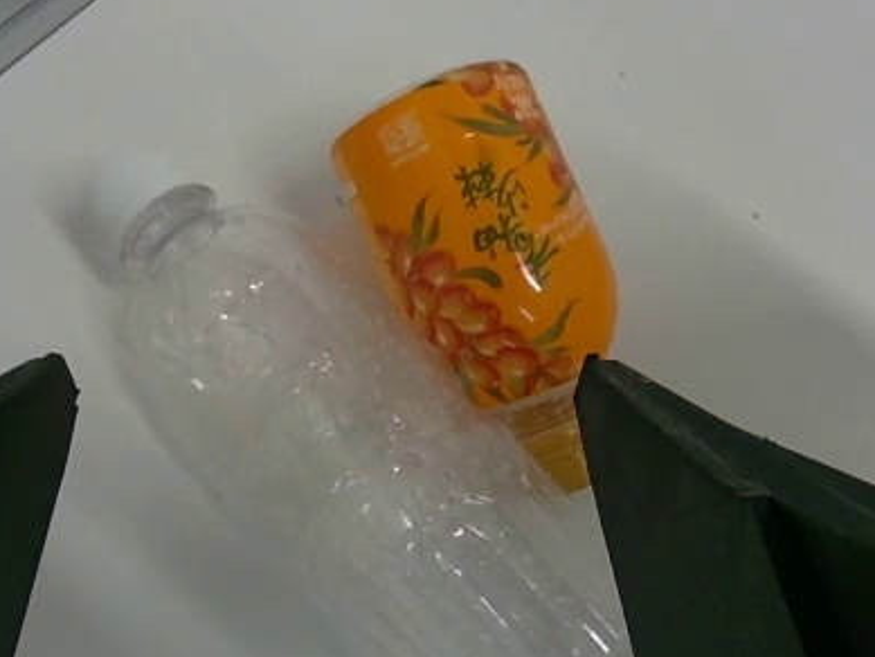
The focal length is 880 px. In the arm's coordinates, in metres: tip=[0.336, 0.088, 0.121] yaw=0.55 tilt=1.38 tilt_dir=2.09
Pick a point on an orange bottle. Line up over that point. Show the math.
Orange bottle: pixel (459, 185)
Going straight down, the gripper lands at: (282, 492)
Offset right in the image ~ 0.042 m
Offset up in the image ~ 0.074 m
Image right, in the arm's axes = (cos(yaw), sin(yaw)) = (cos(0.55), sin(0.55)) = (0.853, 0.523)
Image up, in the arm's axes = (-sin(yaw), cos(yaw)) = (-0.523, 0.853)
Move = offset right * image right + offset up * image up = 0.042 * (0.853, 0.523) + 0.074 * (-0.523, 0.853) = (-0.003, 0.085) m
Target = tip + move = (0.336, 0.088) + (-0.003, 0.085) = (0.333, 0.173) m
Length of the move = sqrt((-0.003)**2 + 0.085**2) = 0.085 m
Already lined up (within 0.02 m)? 0.085 >= 0.02, so no
